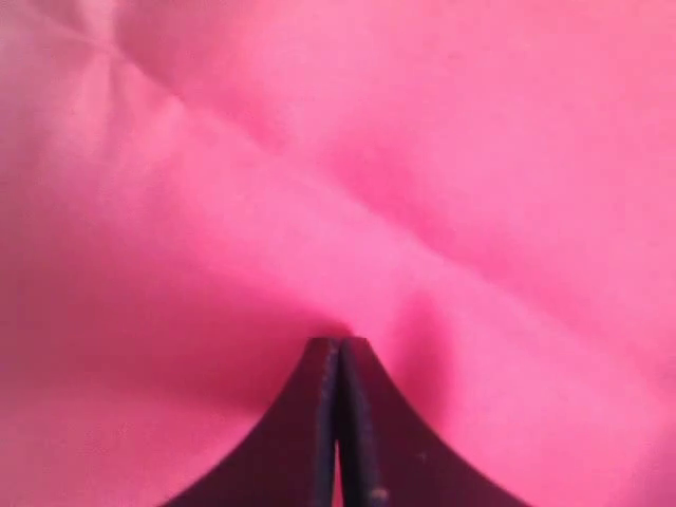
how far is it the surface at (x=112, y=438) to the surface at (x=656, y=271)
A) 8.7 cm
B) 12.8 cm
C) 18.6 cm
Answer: B)
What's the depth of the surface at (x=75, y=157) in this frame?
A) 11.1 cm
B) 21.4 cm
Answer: A)
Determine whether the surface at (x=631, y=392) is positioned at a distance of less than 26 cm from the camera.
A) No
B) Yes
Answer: B)
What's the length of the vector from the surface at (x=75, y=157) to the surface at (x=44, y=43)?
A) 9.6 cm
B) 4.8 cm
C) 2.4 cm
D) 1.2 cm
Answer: C)
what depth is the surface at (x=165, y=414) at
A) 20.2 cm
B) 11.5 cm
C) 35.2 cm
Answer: B)
